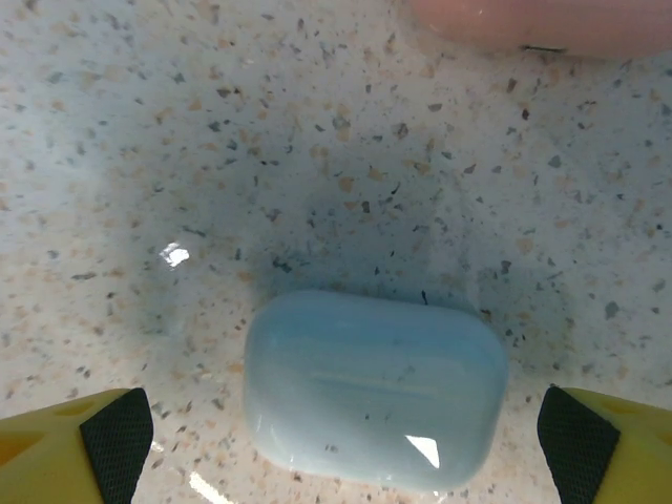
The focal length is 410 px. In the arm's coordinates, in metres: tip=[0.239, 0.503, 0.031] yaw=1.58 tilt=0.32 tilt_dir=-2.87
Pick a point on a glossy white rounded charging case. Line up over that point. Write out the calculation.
Glossy white rounded charging case: pixel (372, 391)
Spot straight below the gripper: (343, 408)
Gap right in the picture ≈ 0.006 m
Gap up in the picture ≈ 0.006 m
Picture right, in the arm's axes = (cos(yaw), sin(yaw)) = (cos(1.58), sin(1.58)) = (-0.009, 1.000)
Picture up, in the arm's axes = (-sin(yaw), cos(yaw)) = (-1.000, -0.009)
Move = gap right × picture right + gap up × picture up = 0.006 × (-0.009, 1.000) + 0.006 × (-1.000, -0.009) = (-0.006, 0.006) m
Goal = tip + move = (0.239, 0.503) + (-0.006, 0.006) = (0.233, 0.509) m
Distance to move = √((-0.006)² + 0.006²) = 0.008 m
Lined up before moving (within 0.02 m)? 0.008 < 0.02, so yes
